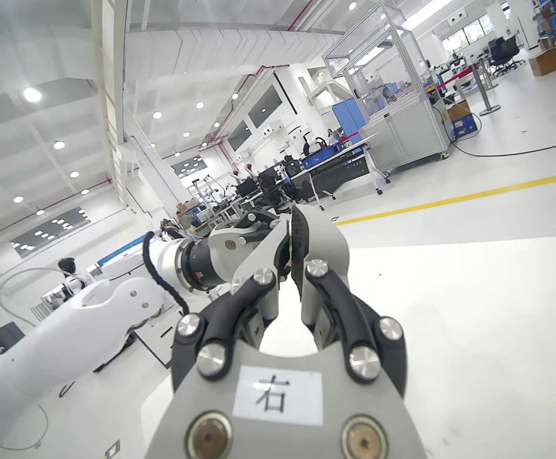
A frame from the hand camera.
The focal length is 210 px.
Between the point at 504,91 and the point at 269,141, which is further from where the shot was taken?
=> the point at 269,141
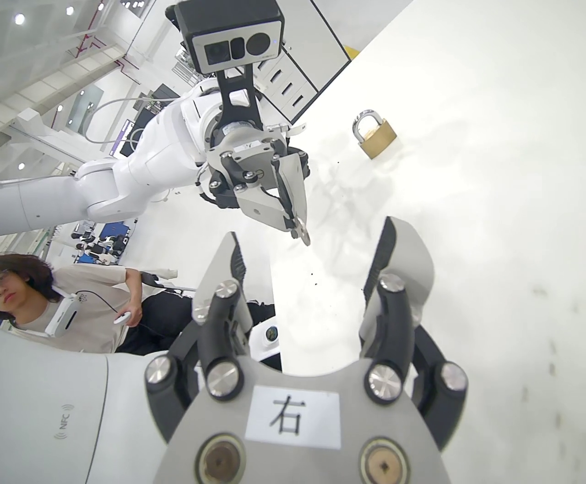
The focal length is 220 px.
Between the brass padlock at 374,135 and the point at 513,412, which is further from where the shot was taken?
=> the brass padlock at 374,135
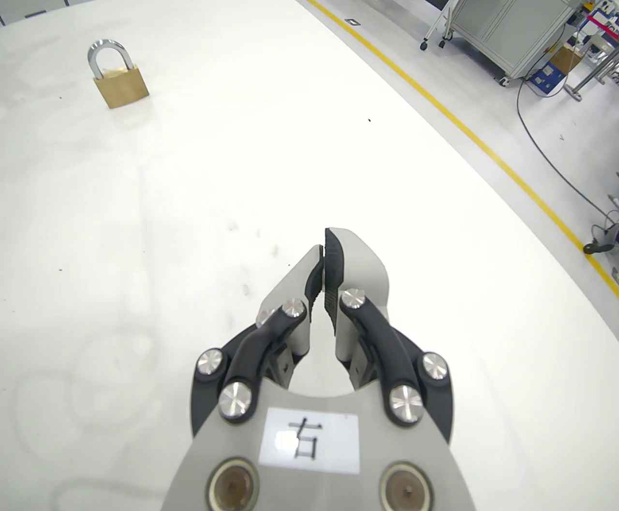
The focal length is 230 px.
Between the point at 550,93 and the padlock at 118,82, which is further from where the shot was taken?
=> the point at 550,93
